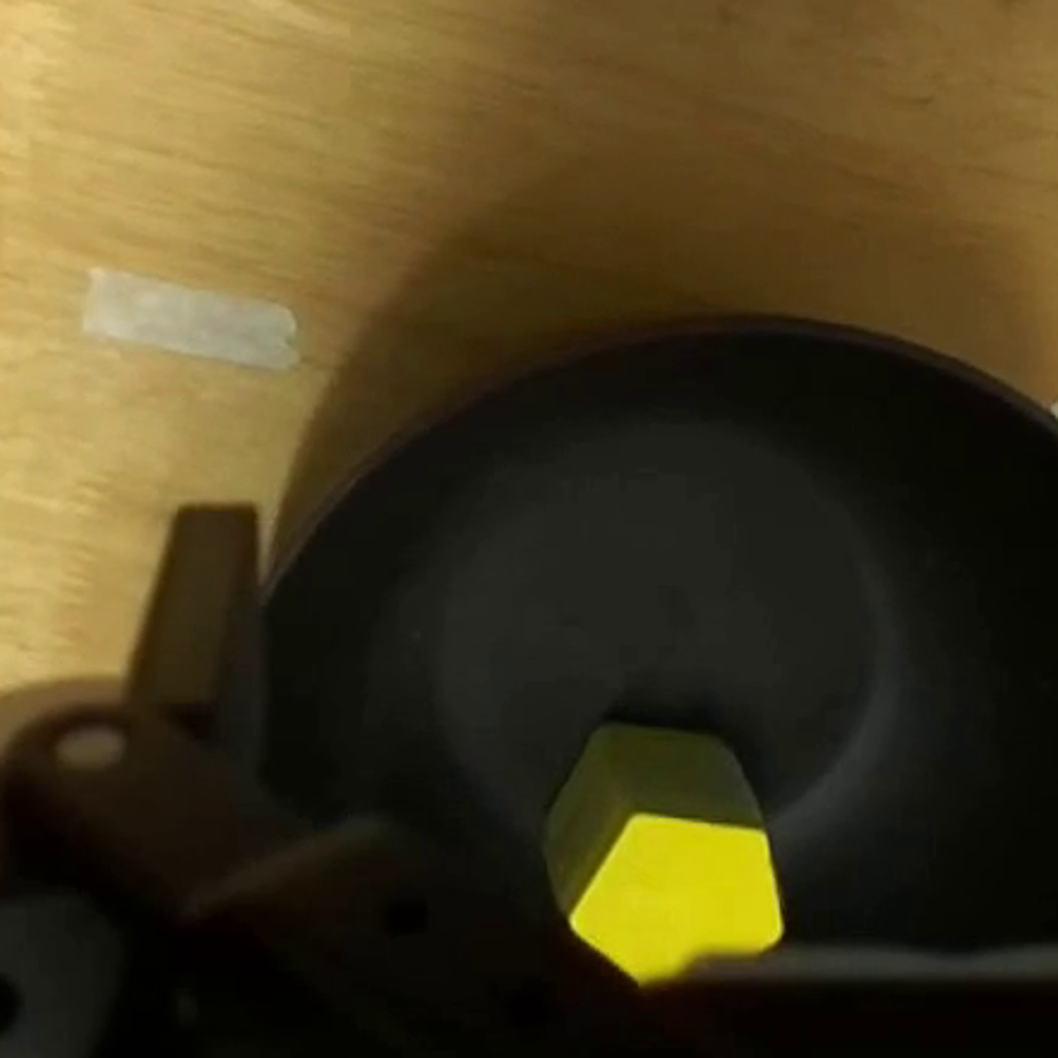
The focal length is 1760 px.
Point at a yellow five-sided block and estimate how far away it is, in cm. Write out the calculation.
Pixel: (672, 891)
Opposite edges: (550, 874), (761, 816)
Span in the image = √((761 - 550)² + (874 - 816)²) = 219 px
Physical span ≈ 4.3 cm
Depth = focal length · physical span / span in the image = 1760 · 4.3 / 219 = 34.6 cm
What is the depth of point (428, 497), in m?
0.327
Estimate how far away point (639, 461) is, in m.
0.342
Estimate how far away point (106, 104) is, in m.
0.324
